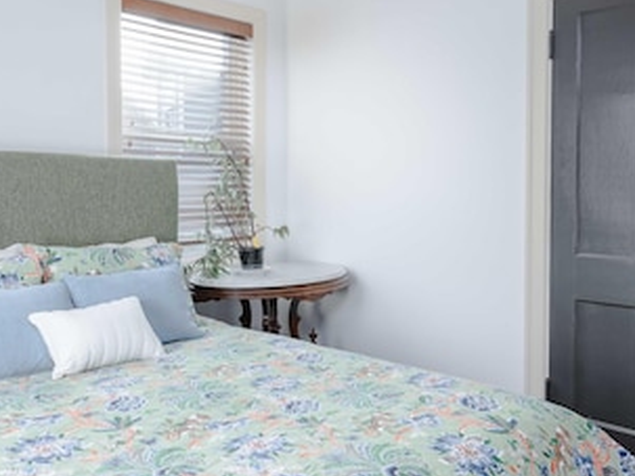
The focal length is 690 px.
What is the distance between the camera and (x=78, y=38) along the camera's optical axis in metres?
3.19

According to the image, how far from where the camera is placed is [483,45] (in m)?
3.28

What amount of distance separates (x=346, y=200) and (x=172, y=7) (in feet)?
4.58

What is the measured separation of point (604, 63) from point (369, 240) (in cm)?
148

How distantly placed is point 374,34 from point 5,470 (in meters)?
2.99

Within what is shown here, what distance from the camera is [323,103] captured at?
4.01 metres

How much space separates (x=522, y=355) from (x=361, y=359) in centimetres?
120

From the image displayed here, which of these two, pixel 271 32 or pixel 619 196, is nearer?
pixel 619 196

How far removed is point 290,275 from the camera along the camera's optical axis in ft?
11.5

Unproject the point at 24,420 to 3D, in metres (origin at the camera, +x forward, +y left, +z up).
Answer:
(1.70, 0.75, -0.46)

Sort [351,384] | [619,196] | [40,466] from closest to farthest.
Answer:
[40,466] < [351,384] < [619,196]

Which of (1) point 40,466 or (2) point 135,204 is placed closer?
(1) point 40,466

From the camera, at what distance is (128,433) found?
1.62m

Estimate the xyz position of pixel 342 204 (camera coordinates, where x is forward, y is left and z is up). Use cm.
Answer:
(395, -14, 19)

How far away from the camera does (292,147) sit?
4204 millimetres

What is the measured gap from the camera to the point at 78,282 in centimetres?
246

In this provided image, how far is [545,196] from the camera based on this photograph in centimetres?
306

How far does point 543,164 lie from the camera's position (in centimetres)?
306

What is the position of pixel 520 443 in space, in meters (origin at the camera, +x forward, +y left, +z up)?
(1.63, -0.48, -0.49)

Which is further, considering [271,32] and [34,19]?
[271,32]

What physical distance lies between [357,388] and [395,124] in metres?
2.00

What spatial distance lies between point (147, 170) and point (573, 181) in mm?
1944

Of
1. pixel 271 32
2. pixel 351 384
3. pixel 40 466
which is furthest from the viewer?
pixel 271 32
